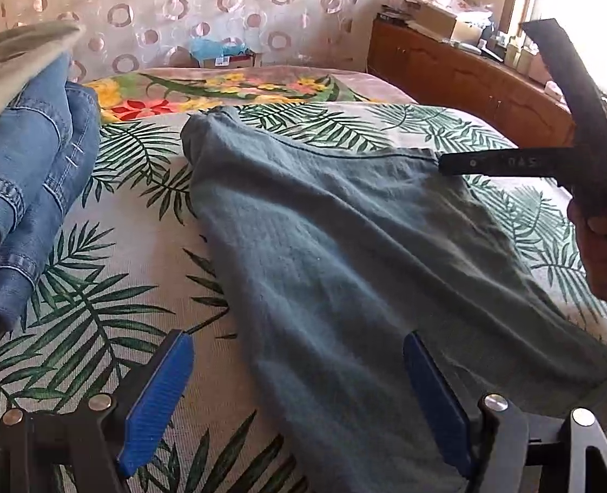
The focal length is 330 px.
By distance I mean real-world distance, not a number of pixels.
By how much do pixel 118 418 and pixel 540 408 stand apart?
17.9cm

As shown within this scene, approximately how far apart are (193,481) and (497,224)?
0.246 metres

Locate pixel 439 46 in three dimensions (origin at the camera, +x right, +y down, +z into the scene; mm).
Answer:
(713, -1043, 1417)

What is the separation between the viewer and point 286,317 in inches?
5.59

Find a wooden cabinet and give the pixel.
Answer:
(468,77)

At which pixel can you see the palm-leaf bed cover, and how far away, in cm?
[90,299], 15.3 cm

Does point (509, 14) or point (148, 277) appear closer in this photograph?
point (148, 277)

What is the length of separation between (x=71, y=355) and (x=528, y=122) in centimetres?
154.3

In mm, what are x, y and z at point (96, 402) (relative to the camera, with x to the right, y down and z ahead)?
(-53, 40, 67)

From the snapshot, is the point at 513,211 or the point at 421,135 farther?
the point at 421,135

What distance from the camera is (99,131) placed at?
0.267 metres

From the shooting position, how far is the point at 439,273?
0.178m

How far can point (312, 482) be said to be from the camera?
0.099 m

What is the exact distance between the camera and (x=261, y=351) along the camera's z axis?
0.432 feet

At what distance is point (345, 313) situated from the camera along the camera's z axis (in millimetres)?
148

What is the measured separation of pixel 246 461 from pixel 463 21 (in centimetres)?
194.0

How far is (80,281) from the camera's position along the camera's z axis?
0.160 metres

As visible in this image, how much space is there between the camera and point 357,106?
1.239 ft

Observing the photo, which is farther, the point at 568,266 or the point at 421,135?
the point at 421,135
